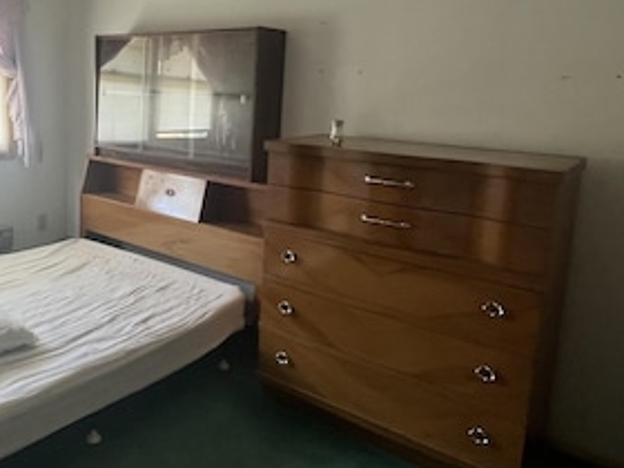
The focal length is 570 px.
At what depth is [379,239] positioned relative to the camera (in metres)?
2.19

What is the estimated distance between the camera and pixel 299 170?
2.28 metres

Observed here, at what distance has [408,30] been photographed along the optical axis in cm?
253

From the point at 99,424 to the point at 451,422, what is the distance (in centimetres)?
128

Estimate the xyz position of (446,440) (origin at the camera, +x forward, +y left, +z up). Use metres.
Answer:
(2.22, -0.41, -0.68)

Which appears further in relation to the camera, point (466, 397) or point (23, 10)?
point (23, 10)

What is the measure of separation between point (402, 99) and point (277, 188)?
0.71m

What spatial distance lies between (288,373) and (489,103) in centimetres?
134

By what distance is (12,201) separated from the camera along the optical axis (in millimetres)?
3403

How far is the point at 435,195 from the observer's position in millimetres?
2077

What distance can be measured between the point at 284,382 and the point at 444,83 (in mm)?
1401

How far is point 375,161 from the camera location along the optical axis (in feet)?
6.97

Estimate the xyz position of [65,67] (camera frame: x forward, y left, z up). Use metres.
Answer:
(3.52, 1.68, 1.13)

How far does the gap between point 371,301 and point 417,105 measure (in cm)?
90

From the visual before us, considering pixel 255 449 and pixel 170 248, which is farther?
pixel 170 248

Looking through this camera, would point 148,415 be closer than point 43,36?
Yes

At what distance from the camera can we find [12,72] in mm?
3115

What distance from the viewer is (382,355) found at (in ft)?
7.42

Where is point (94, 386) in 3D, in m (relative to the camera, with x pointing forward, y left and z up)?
(1.97, 0.78, -0.54)

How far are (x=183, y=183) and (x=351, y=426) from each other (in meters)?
1.44

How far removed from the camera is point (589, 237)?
7.78ft
